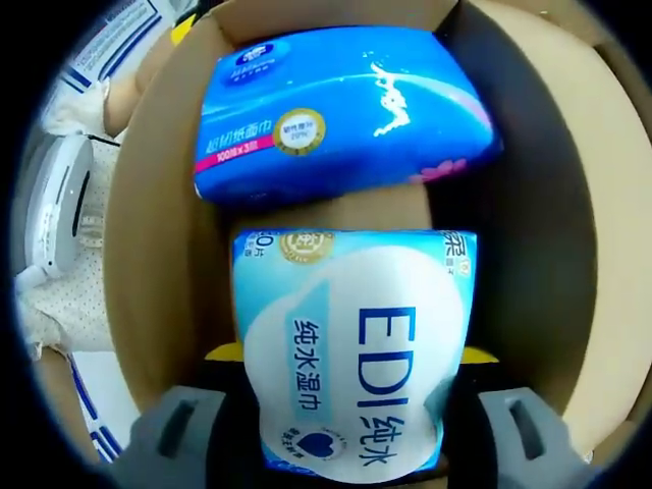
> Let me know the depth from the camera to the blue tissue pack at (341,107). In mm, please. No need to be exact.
65 mm
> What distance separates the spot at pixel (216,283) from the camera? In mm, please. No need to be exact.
107 mm
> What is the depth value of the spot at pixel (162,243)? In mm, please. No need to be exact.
64 mm
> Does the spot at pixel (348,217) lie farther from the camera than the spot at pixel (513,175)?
yes
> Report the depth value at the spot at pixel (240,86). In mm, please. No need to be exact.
65 mm
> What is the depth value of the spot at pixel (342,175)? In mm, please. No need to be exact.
85 mm
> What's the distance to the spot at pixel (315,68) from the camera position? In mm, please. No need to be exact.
64 mm
